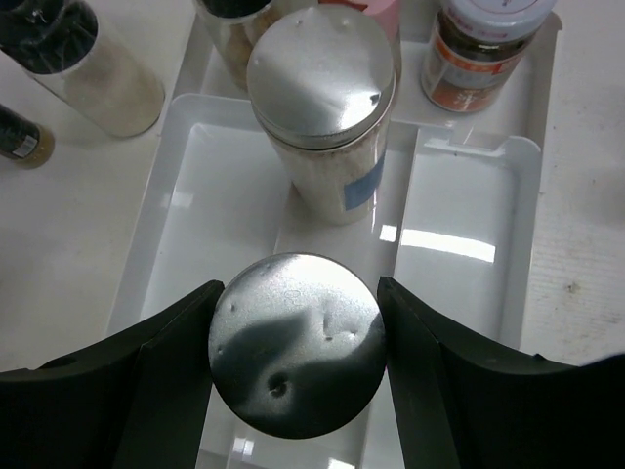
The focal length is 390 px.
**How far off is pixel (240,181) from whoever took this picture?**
Roughly 30.5 centimetres

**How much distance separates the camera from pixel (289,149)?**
Roughly 15.6 centimetres

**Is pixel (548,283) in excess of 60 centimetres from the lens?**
No

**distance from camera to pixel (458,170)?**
Roughly 28.4 centimetres

